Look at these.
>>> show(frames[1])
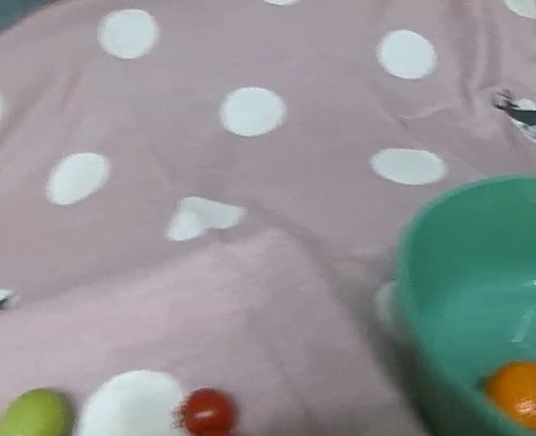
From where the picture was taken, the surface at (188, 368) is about 28 centimetres away.
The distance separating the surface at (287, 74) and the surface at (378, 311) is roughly 35 centimetres.
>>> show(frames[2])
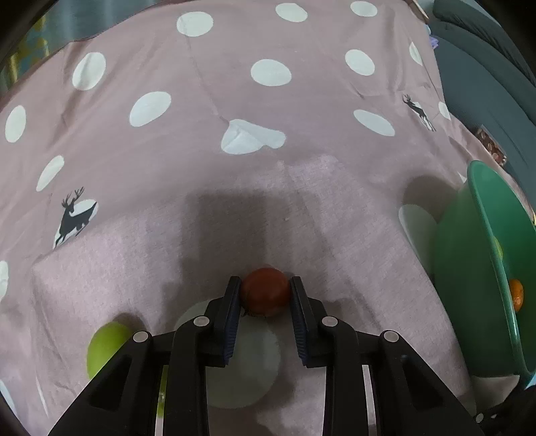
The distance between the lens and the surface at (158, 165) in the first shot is 49 centimetres.
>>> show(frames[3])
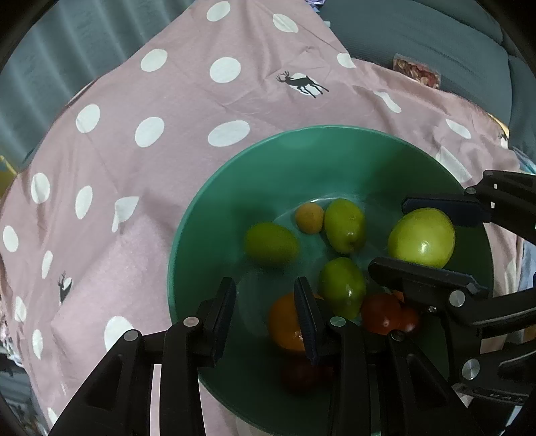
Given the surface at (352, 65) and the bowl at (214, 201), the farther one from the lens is the surface at (352, 65).
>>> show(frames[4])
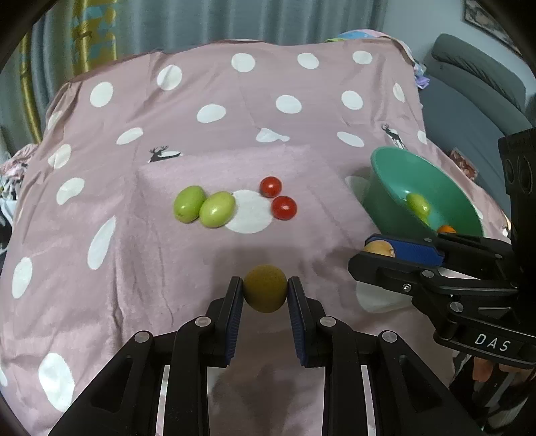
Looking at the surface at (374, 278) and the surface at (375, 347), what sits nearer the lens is the surface at (375, 347).
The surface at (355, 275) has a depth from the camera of 11 centimetres.
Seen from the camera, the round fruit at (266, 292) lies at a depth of 11 centimetres.
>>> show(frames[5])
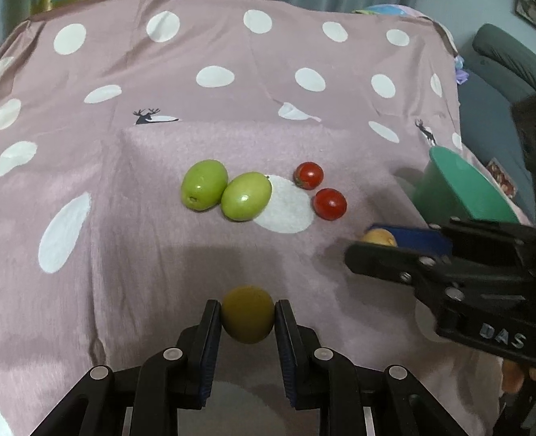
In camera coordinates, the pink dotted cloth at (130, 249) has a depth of 15 centimetres.
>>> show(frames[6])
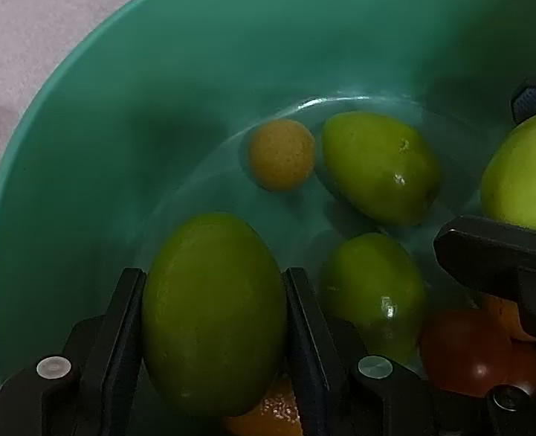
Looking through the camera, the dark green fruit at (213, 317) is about 9 centimetres away.
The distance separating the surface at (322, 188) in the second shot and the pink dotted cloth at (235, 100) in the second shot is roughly 19 centimetres.
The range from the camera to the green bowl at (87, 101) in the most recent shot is 13 centimetres.
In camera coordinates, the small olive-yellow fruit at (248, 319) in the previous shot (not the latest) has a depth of 10 centimetres.
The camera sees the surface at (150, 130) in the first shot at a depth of 52 centimetres.
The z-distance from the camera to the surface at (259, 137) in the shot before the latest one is 26 centimetres.
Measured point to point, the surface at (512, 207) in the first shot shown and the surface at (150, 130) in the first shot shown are 38 centimetres apart.
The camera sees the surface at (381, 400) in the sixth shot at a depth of 8 centimetres.
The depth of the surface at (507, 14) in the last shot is 14 centimetres.
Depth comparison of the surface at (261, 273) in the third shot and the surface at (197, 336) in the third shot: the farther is the surface at (261, 273) in the third shot.
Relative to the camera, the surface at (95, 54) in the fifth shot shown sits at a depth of 31 centimetres.
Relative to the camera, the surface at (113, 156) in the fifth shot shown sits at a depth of 18 centimetres.
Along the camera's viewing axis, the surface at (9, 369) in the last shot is 9 centimetres out.
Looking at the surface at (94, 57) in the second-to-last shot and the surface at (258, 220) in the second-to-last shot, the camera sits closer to the surface at (258, 220) in the second-to-last shot.
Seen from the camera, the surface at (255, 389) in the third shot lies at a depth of 9 centimetres.
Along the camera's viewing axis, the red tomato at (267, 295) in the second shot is 10 centimetres out.
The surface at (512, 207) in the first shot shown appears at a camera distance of 28 centimetres.
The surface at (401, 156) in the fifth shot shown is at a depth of 38 centimetres.
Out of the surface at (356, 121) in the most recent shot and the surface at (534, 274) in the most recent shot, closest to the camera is the surface at (534, 274) in the most recent shot.
